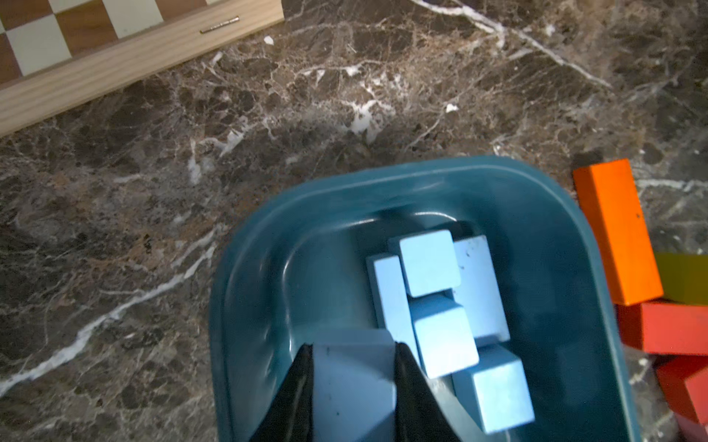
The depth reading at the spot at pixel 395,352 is 83 millimeters.
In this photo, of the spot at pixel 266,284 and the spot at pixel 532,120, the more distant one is the spot at pixel 532,120.
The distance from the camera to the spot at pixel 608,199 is 167 millimeters.
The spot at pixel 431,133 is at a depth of 176 millimeters.
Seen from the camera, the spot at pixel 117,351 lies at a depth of 151 millimeters.
